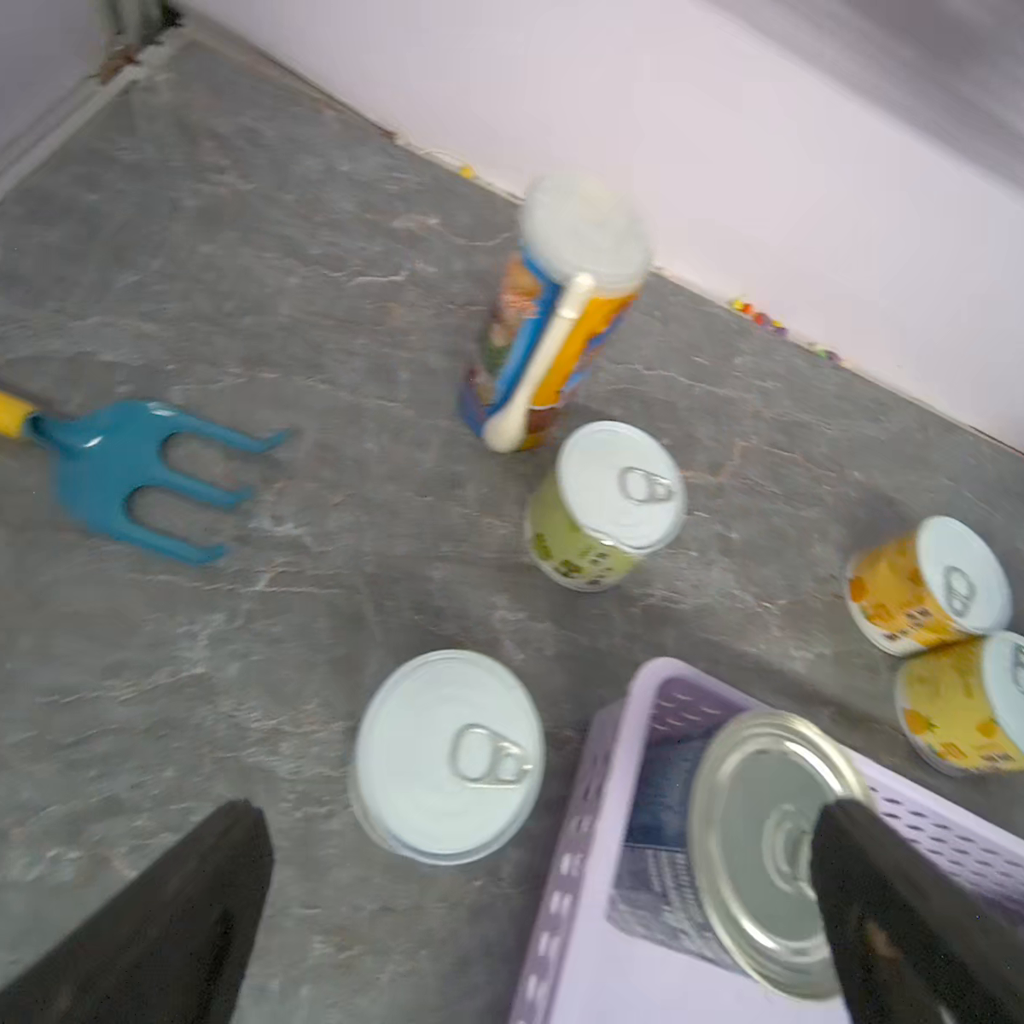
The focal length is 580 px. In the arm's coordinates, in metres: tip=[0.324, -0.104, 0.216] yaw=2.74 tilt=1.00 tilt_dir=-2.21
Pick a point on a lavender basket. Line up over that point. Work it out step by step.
Lavender basket: at (572, 962)
Spot straight below the gripper: (399, 834)
Offset right in the image ≈ 0.059 m
Offset up in the image ≈ -0.037 m
Image right, in the arm's axes = (cos(yaw), sin(yaw)) = (cos(2.74), sin(2.74)) = (-0.920, 0.391)
Image up, in the arm's axes = (-sin(yaw), cos(yaw)) = (-0.391, -0.920)
Move = offset right · image right + offset up · image up = 0.059 · (-0.920, 0.391) + (-0.037) · (-0.391, -0.920) = (-0.040, 0.057) m
Goal = tip + move = (0.324, -0.104) + (-0.040, 0.057) = (0.284, -0.047) m
Distance to move = √((-0.040)² + 0.057²) = 0.070 m
Lined up before the move (within 0.02 m)? 0.070 ≥ 0.02, so no
